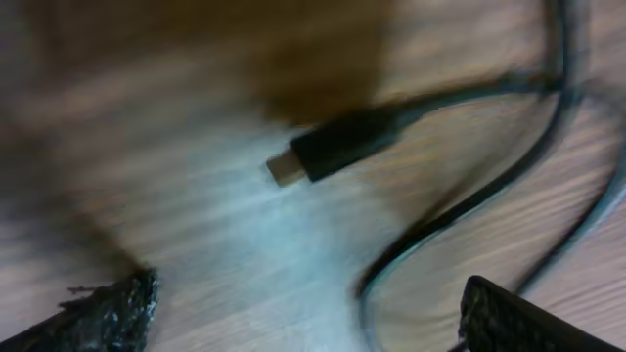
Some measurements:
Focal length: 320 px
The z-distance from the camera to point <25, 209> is 7.8 cm.
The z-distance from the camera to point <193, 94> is 7.1 cm.
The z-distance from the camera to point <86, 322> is 6.7 cm.
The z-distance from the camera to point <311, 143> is 8.2 cm.
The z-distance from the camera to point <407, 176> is 9.6 cm.
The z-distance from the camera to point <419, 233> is 11.3 cm.
